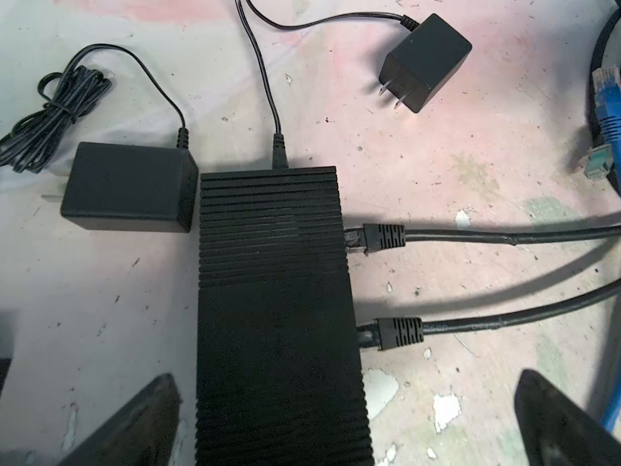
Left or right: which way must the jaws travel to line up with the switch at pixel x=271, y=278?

Left.

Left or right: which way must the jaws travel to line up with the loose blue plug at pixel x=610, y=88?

Right.

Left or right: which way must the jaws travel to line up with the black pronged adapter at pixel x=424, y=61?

Right.

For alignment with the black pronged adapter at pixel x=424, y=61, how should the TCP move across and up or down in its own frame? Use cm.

Right by 5.2cm, then up by 5.8cm.

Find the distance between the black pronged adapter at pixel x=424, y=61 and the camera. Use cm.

20.9cm.

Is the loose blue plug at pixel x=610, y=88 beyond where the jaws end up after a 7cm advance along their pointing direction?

Yes.

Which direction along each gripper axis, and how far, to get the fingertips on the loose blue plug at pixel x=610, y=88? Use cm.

Right by 16.4cm, then up by 4.5cm, then forward by 14.8cm.

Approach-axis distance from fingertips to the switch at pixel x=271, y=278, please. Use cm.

5.8cm.

